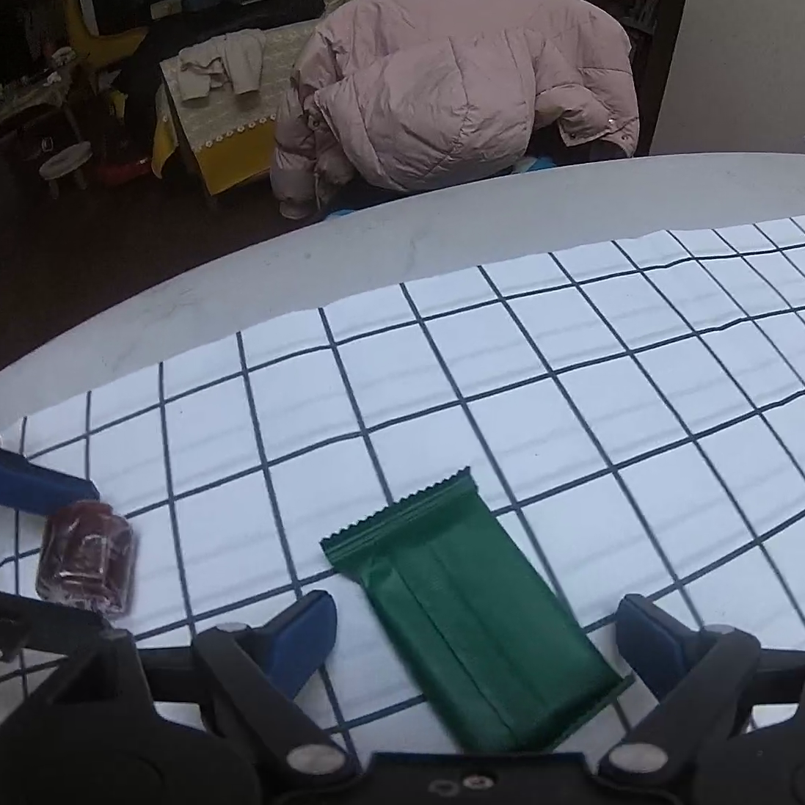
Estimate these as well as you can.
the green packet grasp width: 4.8 cm
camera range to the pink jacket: 59.8 cm
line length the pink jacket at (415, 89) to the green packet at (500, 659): 73.2 cm
